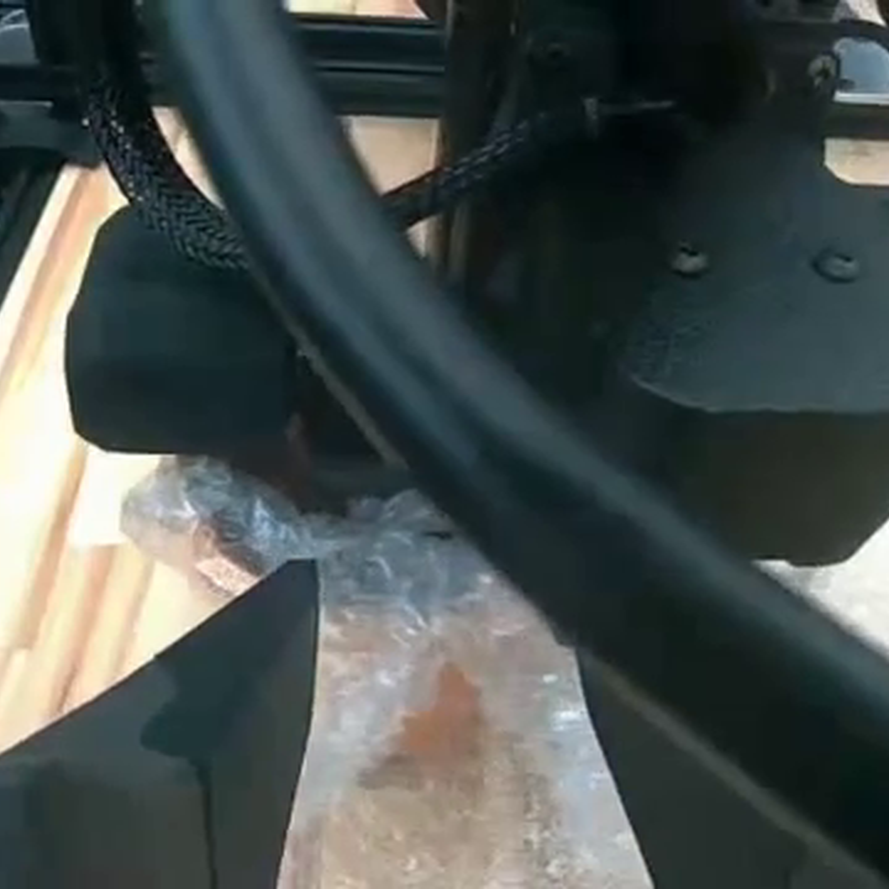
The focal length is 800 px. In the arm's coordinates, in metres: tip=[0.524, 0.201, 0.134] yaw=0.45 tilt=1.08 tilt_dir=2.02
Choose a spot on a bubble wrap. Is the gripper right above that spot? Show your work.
Bubble wrap: pixel (455, 798)
Going straight down, the gripper lands at: (395, 853)
Offset right in the image ≈ 0.017 m
Offset up in the image ≈ 0.014 m
Image right, in the arm's axes = (cos(yaw), sin(yaw)) = (cos(0.45), sin(0.45)) = (0.900, 0.435)
Image up, in the arm's axes = (-sin(yaw), cos(yaw)) = (-0.435, 0.900)
Move = offset right × image right + offset up × image up = 0.017 × (0.900, 0.435) + 0.014 × (-0.435, 0.900) = (0.009, 0.020) m
Target = tip + move = (0.524, 0.201) + (0.009, 0.020) = (0.533, 0.221) m
Distance to move = √(0.009² + 0.020²) = 0.022 m
Lined up (within 0.02 m)? 0.022 ≥ 0.02, so no
